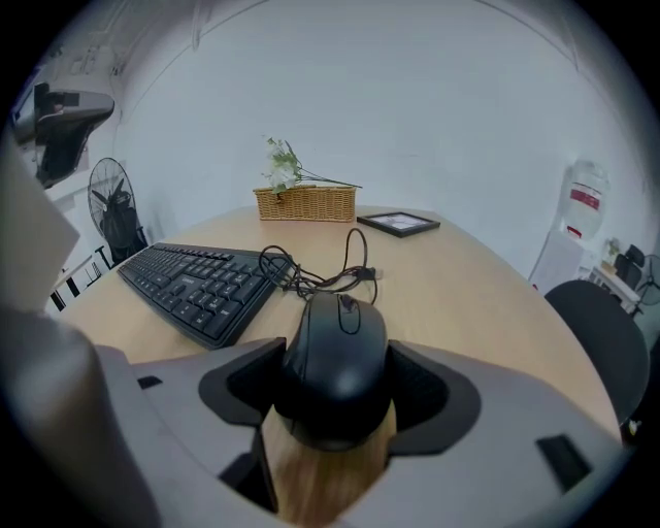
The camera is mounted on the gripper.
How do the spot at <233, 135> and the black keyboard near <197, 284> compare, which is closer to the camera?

black keyboard near <197, 284>

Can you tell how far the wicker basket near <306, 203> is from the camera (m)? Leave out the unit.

0.398

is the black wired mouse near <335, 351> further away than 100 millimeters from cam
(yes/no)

No.

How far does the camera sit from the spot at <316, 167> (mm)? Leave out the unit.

626

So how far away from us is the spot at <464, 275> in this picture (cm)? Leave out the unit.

19.6

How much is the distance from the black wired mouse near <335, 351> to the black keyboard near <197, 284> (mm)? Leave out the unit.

171

